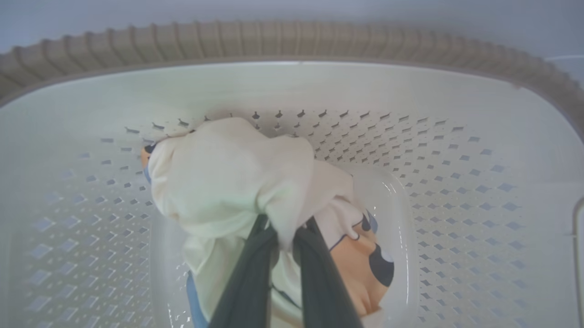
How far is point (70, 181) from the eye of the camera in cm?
13.5

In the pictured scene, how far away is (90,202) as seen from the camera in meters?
0.15

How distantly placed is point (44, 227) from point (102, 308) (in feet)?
0.24

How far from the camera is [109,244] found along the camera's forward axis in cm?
16.5

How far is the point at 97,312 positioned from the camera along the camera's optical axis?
149 mm

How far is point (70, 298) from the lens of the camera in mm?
132

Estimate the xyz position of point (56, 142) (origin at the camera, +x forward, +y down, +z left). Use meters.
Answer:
(0.122, -0.020, 0.133)

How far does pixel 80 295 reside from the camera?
13.9 centimetres

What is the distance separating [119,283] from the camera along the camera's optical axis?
0.557ft

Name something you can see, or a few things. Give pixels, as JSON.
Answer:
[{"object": "cream garment", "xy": [227, 178]}]

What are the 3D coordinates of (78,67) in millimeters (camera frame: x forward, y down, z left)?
(103, -53, 103)

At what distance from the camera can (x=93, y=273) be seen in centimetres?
15.1
